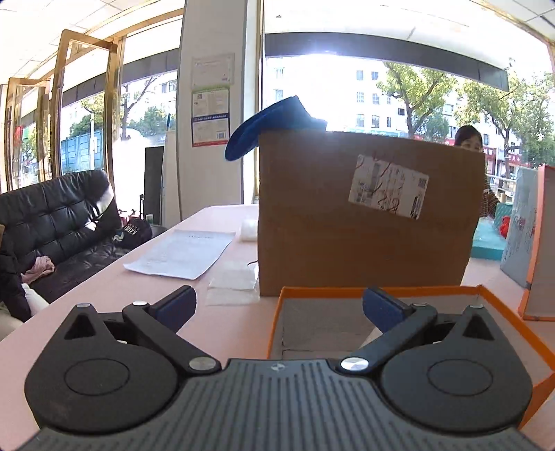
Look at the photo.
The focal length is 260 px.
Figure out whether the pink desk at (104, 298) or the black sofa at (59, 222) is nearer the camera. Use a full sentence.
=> In the depth comparison of the black sofa at (59, 222) and the pink desk at (104, 298), the closer one is the pink desk.
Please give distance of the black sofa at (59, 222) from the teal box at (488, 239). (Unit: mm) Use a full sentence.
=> The 3D distance between the black sofa at (59, 222) and the teal box at (488, 239) comes to 2300 mm.
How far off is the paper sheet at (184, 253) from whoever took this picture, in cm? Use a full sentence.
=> The estimated depth of the paper sheet at (184, 253) from the camera is 64.9 cm.
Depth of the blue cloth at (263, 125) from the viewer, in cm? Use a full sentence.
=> The distance between the lens and the blue cloth at (263, 125) is 37.7 cm.
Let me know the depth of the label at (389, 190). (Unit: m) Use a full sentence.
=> Seen from the camera, the label at (389, 190) lies at a depth of 0.399 m.
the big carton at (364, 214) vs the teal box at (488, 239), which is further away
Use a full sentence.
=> Given the big carton at (364, 214) and the teal box at (488, 239), the farther one from the lens is the teal box.
